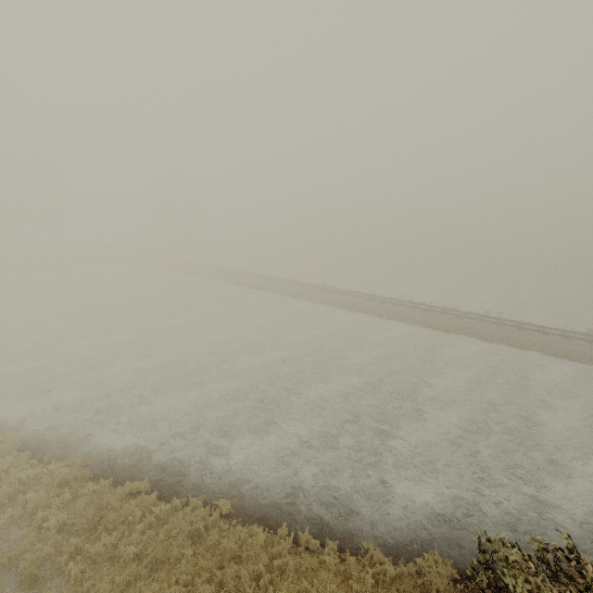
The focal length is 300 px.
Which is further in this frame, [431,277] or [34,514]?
[431,277]

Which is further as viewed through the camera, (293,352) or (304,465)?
(293,352)

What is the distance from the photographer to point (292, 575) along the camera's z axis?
24.0 feet

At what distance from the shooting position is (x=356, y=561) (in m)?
7.35

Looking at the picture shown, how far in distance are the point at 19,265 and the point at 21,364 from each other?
114 ft

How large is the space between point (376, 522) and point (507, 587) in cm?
351

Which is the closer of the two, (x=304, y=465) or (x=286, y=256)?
(x=304, y=465)

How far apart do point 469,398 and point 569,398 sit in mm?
5598

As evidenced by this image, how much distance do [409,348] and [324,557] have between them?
1633 cm

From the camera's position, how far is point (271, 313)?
95.5 feet

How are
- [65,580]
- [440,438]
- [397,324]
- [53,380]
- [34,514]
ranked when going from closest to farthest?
[65,580] < [34,514] < [440,438] < [53,380] < [397,324]

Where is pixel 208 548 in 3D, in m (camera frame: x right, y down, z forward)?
(-2.31, 6.63, 7.81)

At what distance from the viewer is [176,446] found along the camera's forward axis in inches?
456

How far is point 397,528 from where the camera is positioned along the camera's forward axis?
875 cm

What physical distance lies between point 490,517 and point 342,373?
9.40 meters

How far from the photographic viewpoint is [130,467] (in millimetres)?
10406

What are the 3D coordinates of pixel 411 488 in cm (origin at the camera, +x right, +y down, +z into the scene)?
(396, 661, 1019)

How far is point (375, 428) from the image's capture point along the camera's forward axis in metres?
13.2

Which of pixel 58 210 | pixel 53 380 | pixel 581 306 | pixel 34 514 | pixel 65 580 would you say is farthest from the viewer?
pixel 58 210

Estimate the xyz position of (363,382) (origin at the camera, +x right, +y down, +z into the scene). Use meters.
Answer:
(3.84, 4.90, 16.94)

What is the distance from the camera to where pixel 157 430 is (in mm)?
12438
